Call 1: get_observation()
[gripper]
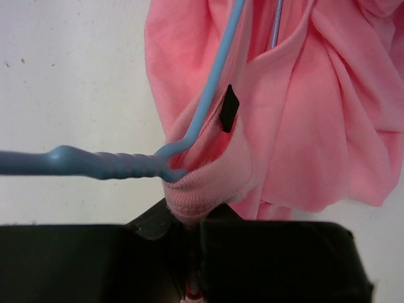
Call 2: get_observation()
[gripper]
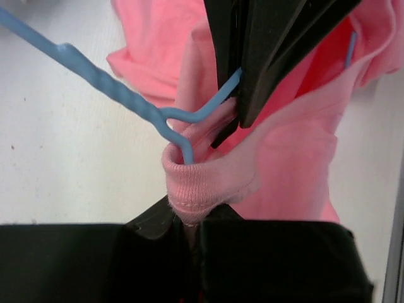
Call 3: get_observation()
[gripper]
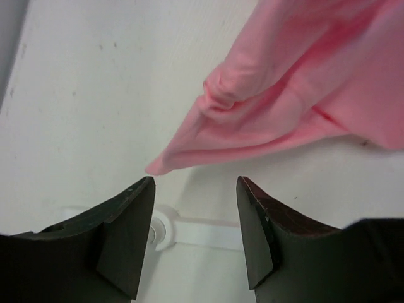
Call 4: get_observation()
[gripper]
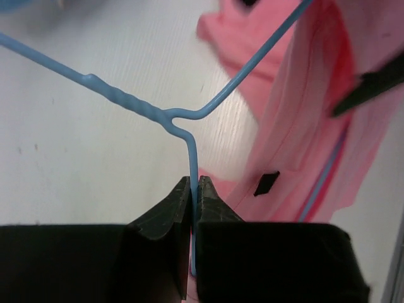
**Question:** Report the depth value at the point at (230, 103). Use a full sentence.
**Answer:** The camera is separated from the point at (230, 103) by 31.5 cm.

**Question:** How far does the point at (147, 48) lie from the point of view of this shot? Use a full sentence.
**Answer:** Along the camera's viewing axis, the point at (147, 48) is 33.1 cm out.

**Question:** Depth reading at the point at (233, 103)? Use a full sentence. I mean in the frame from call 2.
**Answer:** From the lens, the point at (233, 103) is about 11.9 cm away.

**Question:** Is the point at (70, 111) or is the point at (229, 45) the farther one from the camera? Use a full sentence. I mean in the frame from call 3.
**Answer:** Of the two, the point at (70, 111) and the point at (229, 45), the farther is the point at (70, 111).

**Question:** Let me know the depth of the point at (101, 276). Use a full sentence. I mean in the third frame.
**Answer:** In camera coordinates, the point at (101, 276) has a depth of 7.3 cm.

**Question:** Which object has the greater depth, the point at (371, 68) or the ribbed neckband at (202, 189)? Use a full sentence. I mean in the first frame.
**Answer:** Depth comparison of the point at (371, 68) and the ribbed neckband at (202, 189): the farther is the point at (371, 68).

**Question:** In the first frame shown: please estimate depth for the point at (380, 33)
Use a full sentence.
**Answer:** The range from the camera to the point at (380, 33) is 16.4 cm.

